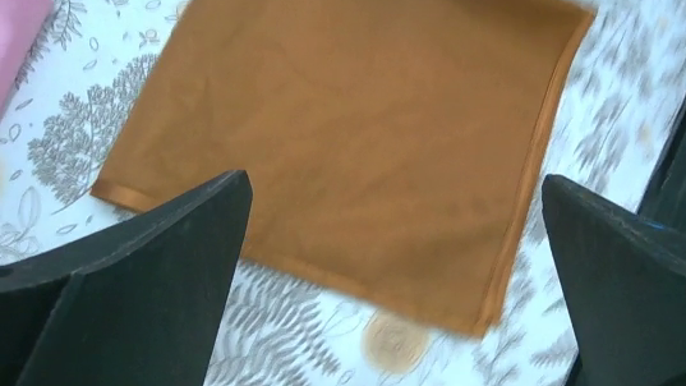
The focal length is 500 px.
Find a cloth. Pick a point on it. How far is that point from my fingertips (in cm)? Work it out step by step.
Where the fingertips would meet: pixel (394, 184), depth ≈ 14.9 cm
Cloth: pixel (353, 60), depth ≈ 31.5 cm
Ahead = object depth - fingertip depth = 31.5 - 14.9 = 16.6 cm
Right of the fingertips ≈ -2.7 cm
Down from the fingertips ≈ -5.7 cm
Straight-line distance = √(ahead² + right² + down²) = √(16.6² + (-2.7)² + (-5.7)²) = 17.8 cm
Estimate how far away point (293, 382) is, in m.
0.272
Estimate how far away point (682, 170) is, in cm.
38.2
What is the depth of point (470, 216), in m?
0.318
